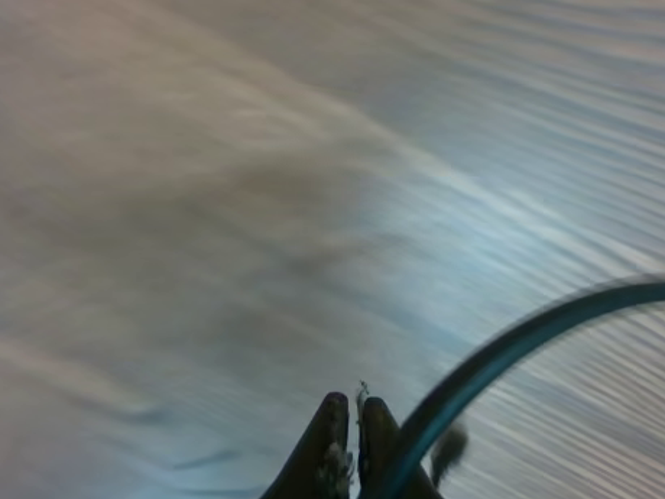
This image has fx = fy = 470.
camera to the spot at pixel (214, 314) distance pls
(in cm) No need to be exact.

22

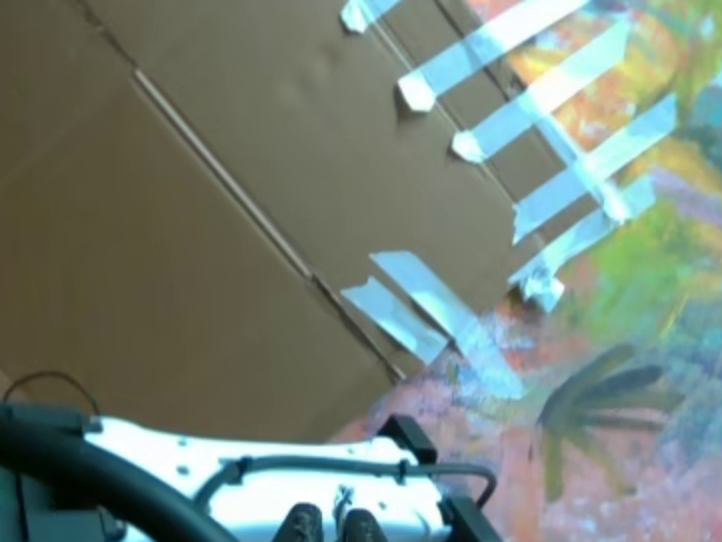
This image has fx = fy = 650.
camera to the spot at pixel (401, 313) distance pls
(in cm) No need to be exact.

99

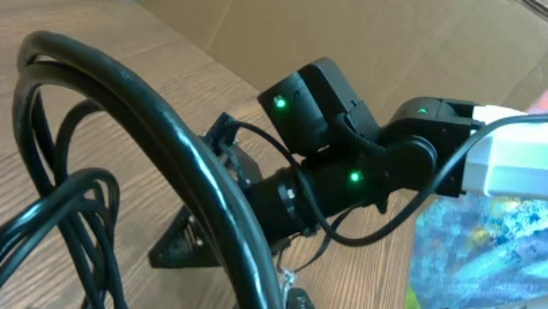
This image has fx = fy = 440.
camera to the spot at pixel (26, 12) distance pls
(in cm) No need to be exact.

75

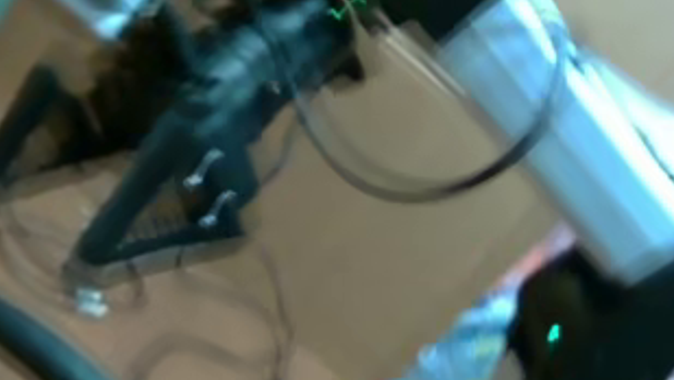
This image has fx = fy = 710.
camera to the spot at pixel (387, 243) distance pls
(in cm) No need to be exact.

105

